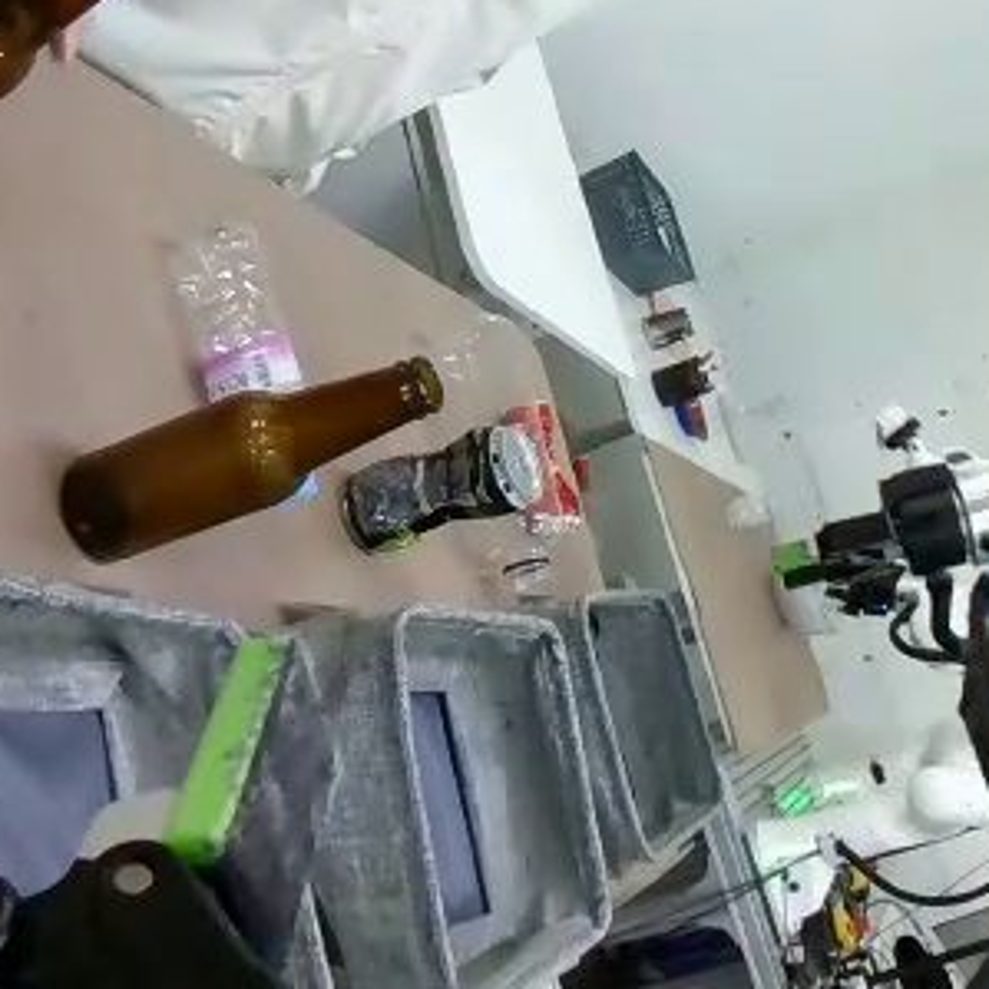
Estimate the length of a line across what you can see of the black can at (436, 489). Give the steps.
Real size ~ 13.6 cm
Edges: (345, 516), (536, 460)
Apparent size = sqrt((536 - 345)**2 + (516 - 460)**2) = 199 px
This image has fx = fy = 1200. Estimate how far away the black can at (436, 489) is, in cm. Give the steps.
Distance from the camera = focal length * real size / apparent size = 1200 * 13.6 / 199 = 82.0 cm
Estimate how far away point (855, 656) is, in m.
3.452
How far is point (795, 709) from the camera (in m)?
2.461
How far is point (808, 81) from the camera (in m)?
3.022
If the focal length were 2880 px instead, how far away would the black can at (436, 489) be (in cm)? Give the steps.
Distance from the camera = focal length * real size / apparent size = 2880 * 13.6 / 199 = 196.8 cm
